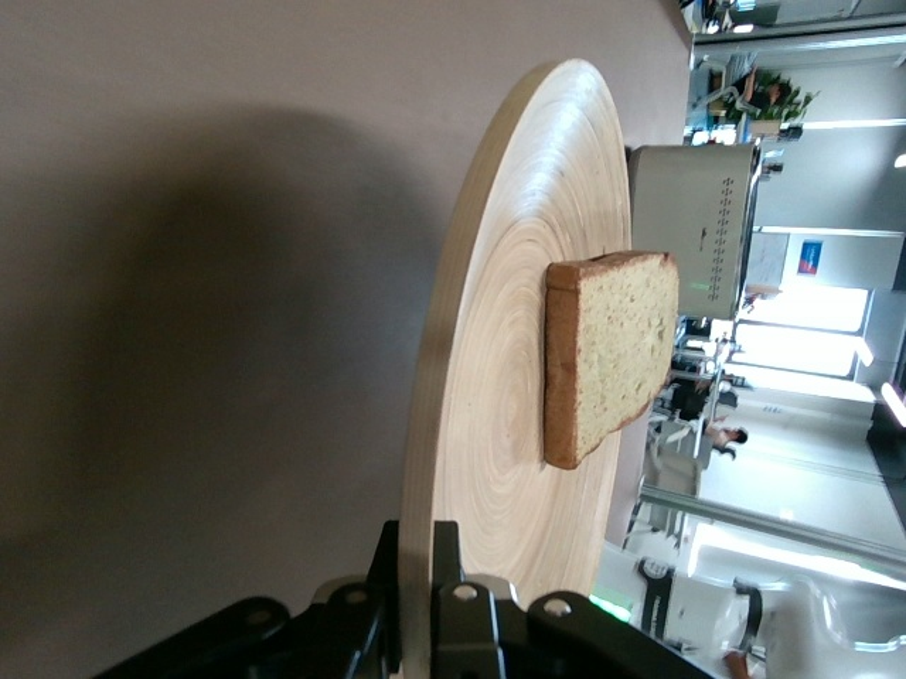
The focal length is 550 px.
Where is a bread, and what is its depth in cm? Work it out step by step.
Position in the image: (612, 303)
Edge pixels: (609, 432), (611, 255)
Apparent span = √((611 - 609)² + (432 - 255)²) = 177 px
True span ≈ 10.6 cm
Depth = focal length × true span / apparent span = 550 × 10.6 / 177 = 32.9 cm
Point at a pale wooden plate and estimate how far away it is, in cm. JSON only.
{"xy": [545, 190], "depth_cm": 24.8}
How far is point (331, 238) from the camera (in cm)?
26.5
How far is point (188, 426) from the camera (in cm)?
20.7
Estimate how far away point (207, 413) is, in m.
0.21
